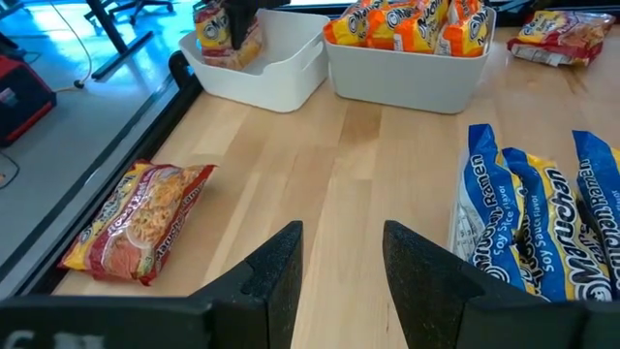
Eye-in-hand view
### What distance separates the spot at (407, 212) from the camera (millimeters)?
about 311 millimeters

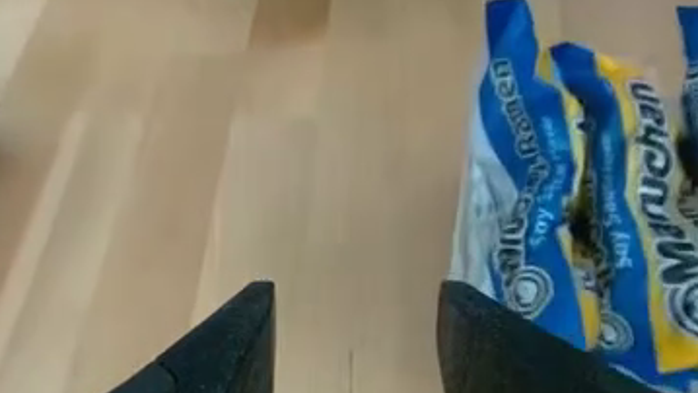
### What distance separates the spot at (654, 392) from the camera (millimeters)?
about 70 millimeters

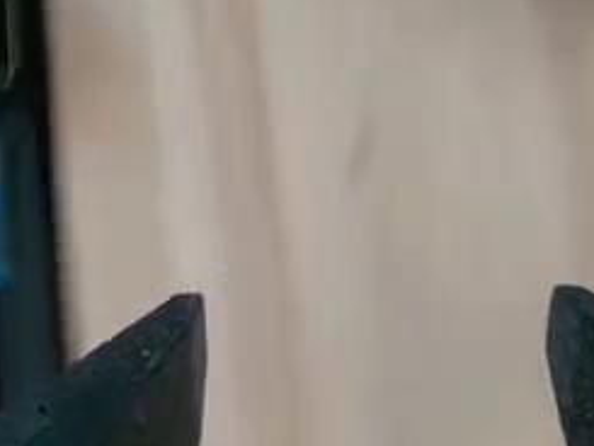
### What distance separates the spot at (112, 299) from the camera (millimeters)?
about 296 millimeters

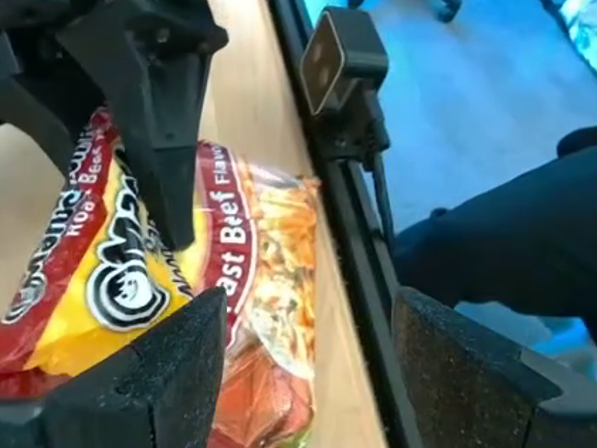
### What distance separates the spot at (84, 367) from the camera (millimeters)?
about 106 millimeters

